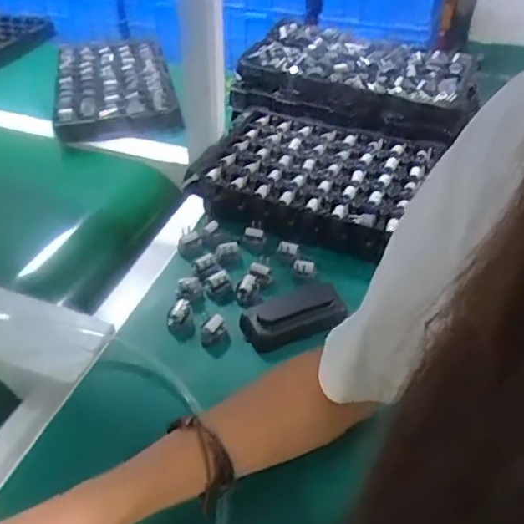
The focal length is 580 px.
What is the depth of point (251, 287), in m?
0.618
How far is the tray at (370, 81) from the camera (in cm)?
86.1
